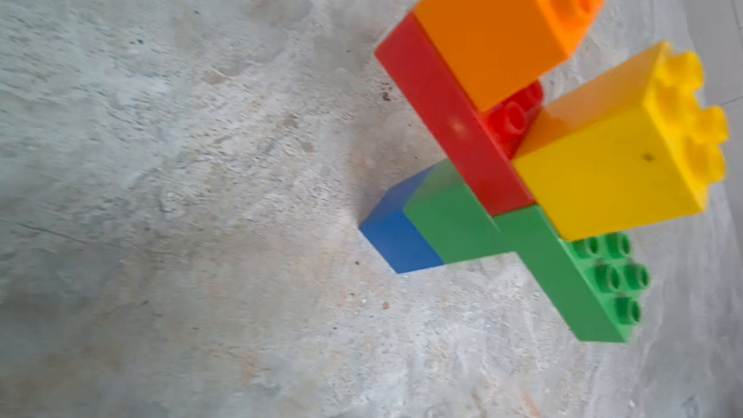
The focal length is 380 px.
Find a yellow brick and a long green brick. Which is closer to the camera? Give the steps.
Yellow brick: pixel (618, 160), depth ≈ 9.6 cm
Long green brick: pixel (587, 274), depth ≈ 12.8 cm
Compare the depths: 9.6 < 12.8
Answer: yellow brick
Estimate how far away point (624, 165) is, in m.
0.10
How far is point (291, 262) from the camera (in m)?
0.17
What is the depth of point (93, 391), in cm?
12.1
